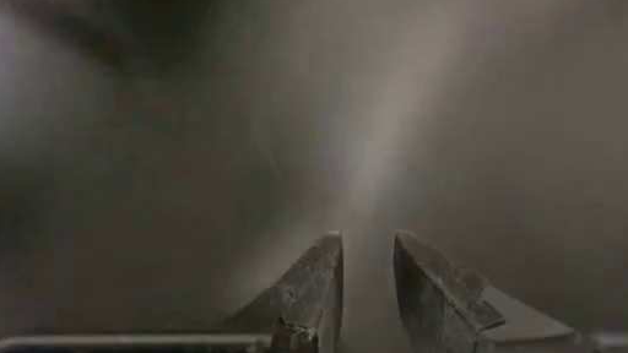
Query: For the spot at pixel x=180, y=124 and the spot at pixel x=501, y=314, whose distance to the camera is larger? Use a full sentence.
Result: Comparing the spot at pixel x=180, y=124 with the spot at pixel x=501, y=314, the object at greater depth is the spot at pixel x=180, y=124.
Query: Is distance camera to the spot at pixel x=616, y=227 smaller than 20 inches?
Result: yep
Query: The spot at pixel x=449, y=107 and the spot at pixel x=501, y=314: distance? Use a full sentence.
Result: The spot at pixel x=449, y=107 and the spot at pixel x=501, y=314 sit about 13.6 inches from each other.
Query: what depth is the spot at pixel x=615, y=204 at
Use a full sentence.
Result: The spot at pixel x=615, y=204 is at a depth of 15.2 inches.
Query: Please estimate how far the spot at pixel x=534, y=235 lies from the spot at pixel x=616, y=227. Use a full sentence.
Result: Measured in 3D, the distance from the spot at pixel x=534, y=235 to the spot at pixel x=616, y=227 is 3.5 inches.
Query: Camera-to-spot at pixel x=352, y=121 range? Use a full sentence.
Result: The camera depth at the spot at pixel x=352, y=121 is 14.8 inches.
Query: Please report the distance between the lens and the spot at pixel x=534, y=235. Use a full sentence.
Result: The spot at pixel x=534, y=235 is at a depth of 15.2 inches.
